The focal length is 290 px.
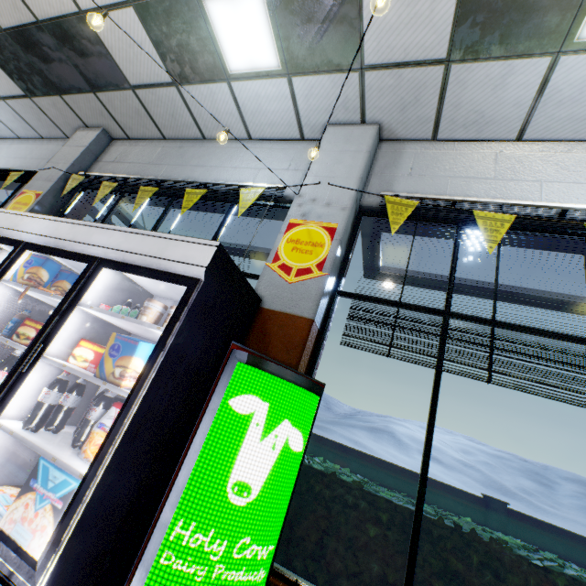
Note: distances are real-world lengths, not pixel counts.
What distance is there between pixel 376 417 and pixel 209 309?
75216 millimetres

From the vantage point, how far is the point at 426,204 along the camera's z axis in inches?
116

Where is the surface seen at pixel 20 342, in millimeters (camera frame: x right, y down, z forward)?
(-2097, 384, 2256)

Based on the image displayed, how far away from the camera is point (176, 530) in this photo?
1550mm

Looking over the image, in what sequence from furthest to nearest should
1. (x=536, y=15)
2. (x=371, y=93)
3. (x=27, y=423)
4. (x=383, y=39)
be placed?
(x=371, y=93), (x=383, y=39), (x=536, y=15), (x=27, y=423)

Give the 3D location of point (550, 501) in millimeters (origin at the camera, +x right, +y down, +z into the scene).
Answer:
(35462, 28660, 40312)

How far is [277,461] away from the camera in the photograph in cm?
183

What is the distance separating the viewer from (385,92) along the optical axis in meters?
3.38

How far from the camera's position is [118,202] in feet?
16.1

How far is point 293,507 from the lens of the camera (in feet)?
7.89

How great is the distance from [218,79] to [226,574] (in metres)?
5.01

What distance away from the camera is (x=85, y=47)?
4.17 meters

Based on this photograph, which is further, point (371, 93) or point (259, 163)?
point (259, 163)

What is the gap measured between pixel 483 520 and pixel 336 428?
32.3 meters

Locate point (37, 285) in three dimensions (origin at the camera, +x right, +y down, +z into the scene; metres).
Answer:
(-2.26, -0.07, 2.58)

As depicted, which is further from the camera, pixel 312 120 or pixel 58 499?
pixel 312 120

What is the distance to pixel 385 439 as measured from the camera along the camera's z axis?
1640 inches

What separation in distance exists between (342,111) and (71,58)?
13.8ft

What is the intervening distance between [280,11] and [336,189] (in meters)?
1.87

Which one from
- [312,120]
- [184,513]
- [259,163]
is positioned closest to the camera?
[184,513]

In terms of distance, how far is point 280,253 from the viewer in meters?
3.10

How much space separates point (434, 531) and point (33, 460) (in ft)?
9.82
